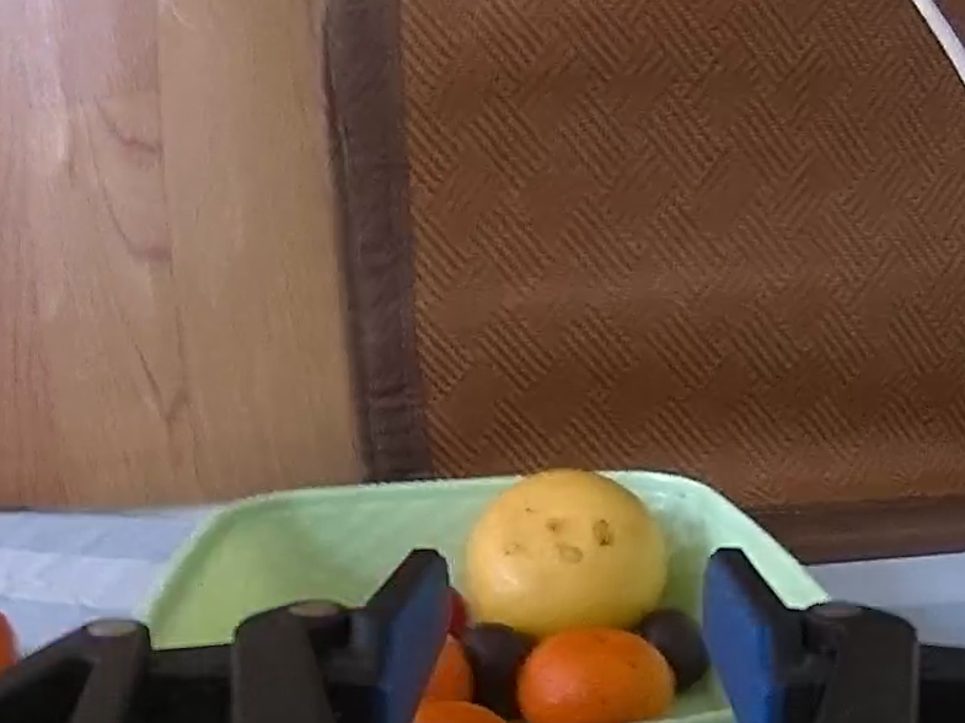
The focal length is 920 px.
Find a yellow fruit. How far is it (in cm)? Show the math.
Pixel: (568, 549)
Edges: (465, 563), (662, 538)
Apparent span = √((662 − 465)² + (563 − 538)²) = 199 px
True span ≈ 6.2 cm
Distance from the camera = focal length × true span ÷ apparent span = 920 × 6.2 ÷ 199 = 28.7 cm
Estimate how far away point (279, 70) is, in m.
0.419
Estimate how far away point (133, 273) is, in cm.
43.9
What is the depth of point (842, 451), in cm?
45.2
